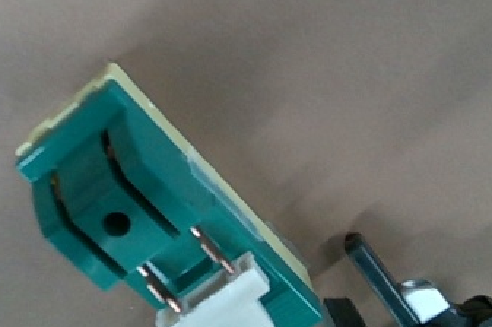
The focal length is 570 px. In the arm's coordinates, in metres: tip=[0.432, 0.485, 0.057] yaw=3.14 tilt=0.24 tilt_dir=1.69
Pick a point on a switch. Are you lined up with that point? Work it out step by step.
Switch: at (140, 212)
Going straight down, the gripper lands at: (158, 262)
Error right in the image ≈ -0.004 m
Error up in the image ≈ 0.026 m
Image right, in the arm's axes = (cos(yaw), sin(yaw)) = (cos(3.14), sin(3.14)) = (-1.000, 0.002)
Image up, in the arm's axes = (-sin(yaw), cos(yaw)) = (-0.002, -1.000)
Move = error right × image right + error up × image up = -0.004 × (-1.000, 0.002) + 0.026 × (-0.002, -1.000) = (0.004, -0.026) m
Goal = tip + move = (0.432, 0.485) + (0.004, -0.026) = (0.436, 0.459) m
Distance to move = √(0.004² + (-0.026)²) = 0.026 m
Lined up (within 0.02 m)? 0.026 ≥ 0.02, so no
